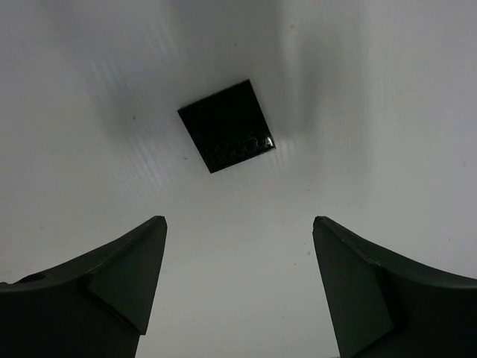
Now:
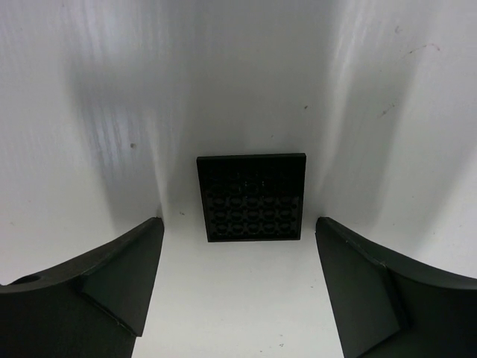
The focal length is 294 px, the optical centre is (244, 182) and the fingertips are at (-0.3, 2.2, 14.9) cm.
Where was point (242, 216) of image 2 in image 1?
[227, 146]
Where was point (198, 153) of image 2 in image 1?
[177, 107]
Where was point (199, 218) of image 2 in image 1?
[197, 157]
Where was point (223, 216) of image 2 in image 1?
[214, 150]
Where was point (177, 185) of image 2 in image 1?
[172, 137]
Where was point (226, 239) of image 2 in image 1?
[222, 167]
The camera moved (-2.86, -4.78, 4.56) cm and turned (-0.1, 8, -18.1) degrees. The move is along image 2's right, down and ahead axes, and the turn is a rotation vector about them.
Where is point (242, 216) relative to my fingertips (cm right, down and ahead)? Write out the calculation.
In image 1: (227, 146)
Lens distortion: small
Corrected for the turn = (227, 146) rotated by (0.1, -8, 18.1) degrees = (198, 135)
Shift in y = 135 - 216 = -81 px
Pixels from centre = 135 - 182 = -47 px
Depth = (focal length * move down - pixels from centre * move ahead) / shift = (294 * (-4.78) - (-47) * 4.56) / (-81) = (-1405.32 - (-214.32)) / (-81) = -1191 / (-81) = 14.7 cm
Right of the camera = (x - centre x) * depth / focal length = (242 - 244) * 14.7 / 294 = -0.1 cm
Down from the camera = (y - centre y) * depth / focal length = (216 - 182) * 14.7 / 294 = 1.7 cm
From the fingertips = (right, down, depth) - fingertips = (-0.1, 1.7, 14.7) - (-0.3, 2.2, 14.9) = (0.2, -0.5, -0.2) cm
Between the fingers? yes
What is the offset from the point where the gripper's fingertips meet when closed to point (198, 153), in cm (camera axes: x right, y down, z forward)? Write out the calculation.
In image 1: (177, 107)
Lens distortion: small
Corrected for the turn = (177, 107) rotated by (0.1, -8, 18.1) degrees = (161, 79)
Shift in y = 79 - 153 = -74 px
Pixels from centre = 79 - 182 = -103 px
Depth = (focal length * move down - pixels from centre * move ahead) / shift = (294 * (-4.78) - (-103) * 4.56) / (-74) = (-1405.32 - (-469.68)) / (-74) = -935.64 / (-74) = 12.6 cm
Right of the camera = (x - centre x) * depth / focal length = (198 - 244) * 12.6 / 294 = -2.0 cm
Down from the camera = (y - centre y) * depth / focal length = (153 - 182) * 12.6 / 294 = -1.2 cm
From the fingertips = (right, down, depth) - fingertips = (-2.0, -1.2, 12.6) - (-0.3, 2.2, 14.9) = (-1.7, -3.4, -2.3) cm
Between the fingers? no
